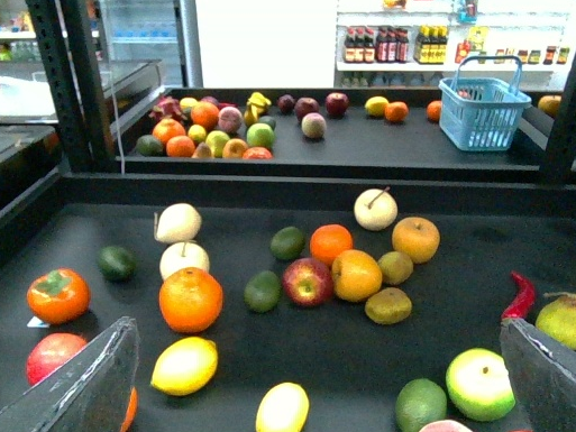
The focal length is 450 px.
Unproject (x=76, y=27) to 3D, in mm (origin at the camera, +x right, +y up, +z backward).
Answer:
(-431, 385, -914)

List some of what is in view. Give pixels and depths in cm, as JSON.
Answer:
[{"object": "lemon", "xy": [185, 366], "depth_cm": 56.6}, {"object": "orange", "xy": [192, 299], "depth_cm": 65.3}]

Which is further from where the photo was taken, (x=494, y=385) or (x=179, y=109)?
(x=179, y=109)

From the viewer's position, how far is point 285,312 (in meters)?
0.723

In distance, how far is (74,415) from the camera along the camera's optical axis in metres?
0.073

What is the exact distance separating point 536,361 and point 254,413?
0.529 metres

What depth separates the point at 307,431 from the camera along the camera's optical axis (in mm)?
538

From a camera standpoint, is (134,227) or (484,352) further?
(134,227)

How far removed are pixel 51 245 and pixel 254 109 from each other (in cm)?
95.8

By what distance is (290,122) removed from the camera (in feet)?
5.629

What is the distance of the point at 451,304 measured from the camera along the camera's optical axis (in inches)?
29.29

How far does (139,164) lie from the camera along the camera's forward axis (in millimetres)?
1131

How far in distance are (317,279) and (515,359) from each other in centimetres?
62.3

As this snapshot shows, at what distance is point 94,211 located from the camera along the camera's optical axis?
40.10 inches

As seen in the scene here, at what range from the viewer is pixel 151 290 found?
2.528 feet

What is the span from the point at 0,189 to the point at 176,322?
1.723 ft

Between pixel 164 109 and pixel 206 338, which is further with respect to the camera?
pixel 164 109

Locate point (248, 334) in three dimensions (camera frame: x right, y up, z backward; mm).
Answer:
(-61, -183, -679)
